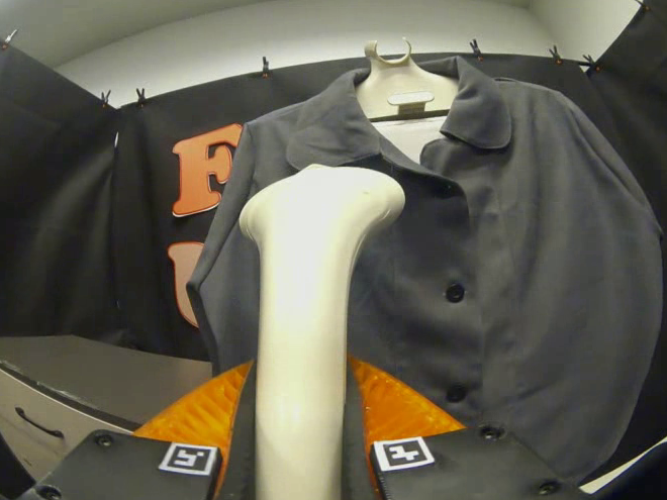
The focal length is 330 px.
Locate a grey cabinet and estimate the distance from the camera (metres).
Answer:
(77, 392), 0.295 metres

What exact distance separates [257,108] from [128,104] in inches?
25.03

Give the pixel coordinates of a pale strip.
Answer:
(638, 458)

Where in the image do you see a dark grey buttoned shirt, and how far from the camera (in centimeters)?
[501, 251], 25.3 centimeters

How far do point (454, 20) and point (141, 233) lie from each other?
2.44 metres

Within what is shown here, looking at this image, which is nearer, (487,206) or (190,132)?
(487,206)

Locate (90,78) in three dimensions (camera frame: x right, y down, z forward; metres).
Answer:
(-1.924, -1.559, 1.763)

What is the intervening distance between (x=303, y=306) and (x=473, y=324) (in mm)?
168

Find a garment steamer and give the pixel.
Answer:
(304, 331)

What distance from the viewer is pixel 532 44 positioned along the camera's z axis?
63.10 inches

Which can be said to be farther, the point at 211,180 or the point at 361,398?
the point at 211,180

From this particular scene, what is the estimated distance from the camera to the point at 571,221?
0.797 feet

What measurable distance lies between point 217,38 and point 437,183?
2.30 meters

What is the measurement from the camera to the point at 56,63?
5.738 ft

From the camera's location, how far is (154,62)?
5.634 ft

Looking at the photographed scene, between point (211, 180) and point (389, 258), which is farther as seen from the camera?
point (211, 180)

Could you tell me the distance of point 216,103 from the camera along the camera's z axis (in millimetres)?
1059

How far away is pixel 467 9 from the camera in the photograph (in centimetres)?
168.1

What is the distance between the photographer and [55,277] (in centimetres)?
74.5

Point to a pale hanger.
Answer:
[402,84]

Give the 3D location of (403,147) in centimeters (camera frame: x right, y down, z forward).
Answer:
(6.7, -10.7, 29.0)

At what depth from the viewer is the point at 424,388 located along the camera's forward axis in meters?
0.24
